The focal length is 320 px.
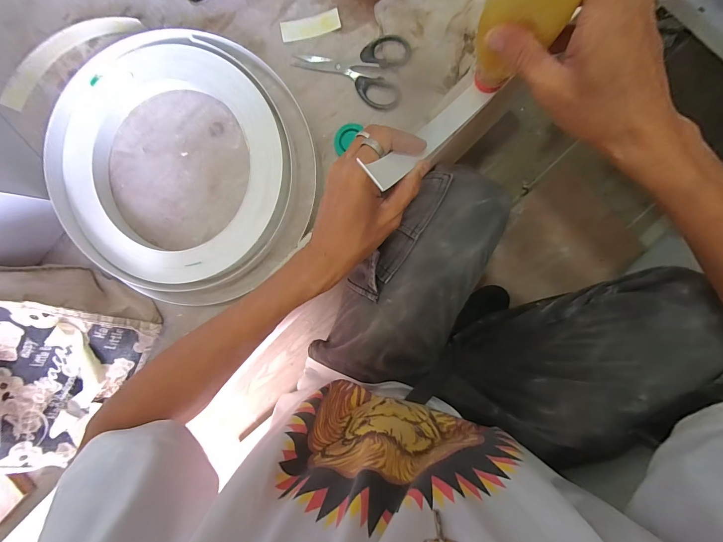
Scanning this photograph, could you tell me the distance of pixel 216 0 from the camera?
375 millimetres

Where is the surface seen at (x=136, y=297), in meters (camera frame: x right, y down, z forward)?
(-0.268, 0.032, 0.377)

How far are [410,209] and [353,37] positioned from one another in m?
0.207

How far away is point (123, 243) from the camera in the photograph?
361 mm

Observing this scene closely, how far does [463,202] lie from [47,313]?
0.431 m

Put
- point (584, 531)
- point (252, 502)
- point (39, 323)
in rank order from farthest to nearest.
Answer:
1. point (39, 323)
2. point (252, 502)
3. point (584, 531)

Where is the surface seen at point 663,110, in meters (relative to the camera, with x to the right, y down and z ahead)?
(0.192, -0.102, 0.201)

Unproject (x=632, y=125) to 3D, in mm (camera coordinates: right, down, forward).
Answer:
(176, -95, 206)

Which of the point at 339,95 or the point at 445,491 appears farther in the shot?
the point at 339,95

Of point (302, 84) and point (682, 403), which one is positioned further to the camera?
point (302, 84)

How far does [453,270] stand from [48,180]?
0.464m

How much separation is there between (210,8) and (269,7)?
0.073 metres

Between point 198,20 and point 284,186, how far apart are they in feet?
0.754

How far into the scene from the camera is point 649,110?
0.201m

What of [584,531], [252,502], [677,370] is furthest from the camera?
[677,370]

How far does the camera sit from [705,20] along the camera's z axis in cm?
35.9

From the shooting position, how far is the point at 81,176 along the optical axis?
1.211 ft

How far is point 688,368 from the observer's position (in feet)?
0.885

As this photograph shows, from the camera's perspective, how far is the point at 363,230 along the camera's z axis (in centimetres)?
26.2

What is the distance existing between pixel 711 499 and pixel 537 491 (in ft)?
0.322

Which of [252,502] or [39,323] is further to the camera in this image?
[39,323]

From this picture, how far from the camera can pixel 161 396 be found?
28.3cm

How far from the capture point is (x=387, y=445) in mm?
275
